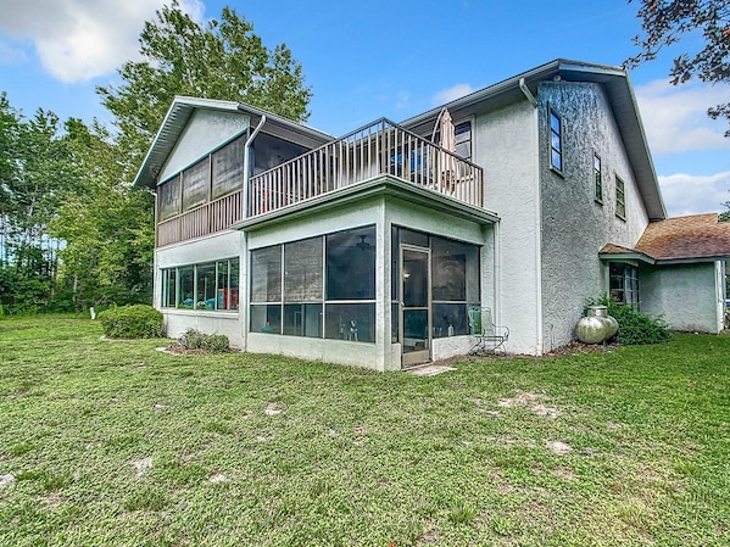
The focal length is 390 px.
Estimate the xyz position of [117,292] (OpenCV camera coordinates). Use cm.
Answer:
(-1367, 107, 2175)

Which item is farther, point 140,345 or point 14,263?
point 14,263

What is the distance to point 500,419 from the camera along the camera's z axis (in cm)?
417

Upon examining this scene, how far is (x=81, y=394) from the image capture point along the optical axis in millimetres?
5450

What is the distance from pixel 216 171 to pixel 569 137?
9.94 metres

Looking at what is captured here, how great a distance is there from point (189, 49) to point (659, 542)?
27.2m

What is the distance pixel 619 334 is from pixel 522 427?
779cm

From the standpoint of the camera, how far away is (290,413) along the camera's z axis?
4488 mm

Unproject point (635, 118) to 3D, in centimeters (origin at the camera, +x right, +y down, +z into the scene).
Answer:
(860, -492, 1213)

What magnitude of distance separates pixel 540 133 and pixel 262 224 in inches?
257

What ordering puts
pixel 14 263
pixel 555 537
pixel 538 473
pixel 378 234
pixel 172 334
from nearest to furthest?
pixel 555 537, pixel 538 473, pixel 378 234, pixel 172 334, pixel 14 263

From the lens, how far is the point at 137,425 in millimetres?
4168

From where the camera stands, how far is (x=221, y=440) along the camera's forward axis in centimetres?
372

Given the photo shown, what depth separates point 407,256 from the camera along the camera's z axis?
7070 millimetres

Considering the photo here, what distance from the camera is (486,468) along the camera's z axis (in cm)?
305

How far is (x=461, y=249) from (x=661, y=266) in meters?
9.18

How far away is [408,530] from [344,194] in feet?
17.6

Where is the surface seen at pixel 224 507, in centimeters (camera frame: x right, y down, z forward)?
(-91, 152, 257)

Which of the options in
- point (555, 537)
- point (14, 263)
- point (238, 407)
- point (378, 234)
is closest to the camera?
point (555, 537)

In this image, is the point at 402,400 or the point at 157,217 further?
the point at 157,217

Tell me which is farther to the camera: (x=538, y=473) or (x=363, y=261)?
(x=363, y=261)

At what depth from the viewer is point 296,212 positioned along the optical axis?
7.93 m

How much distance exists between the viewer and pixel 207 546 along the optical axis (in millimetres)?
2190
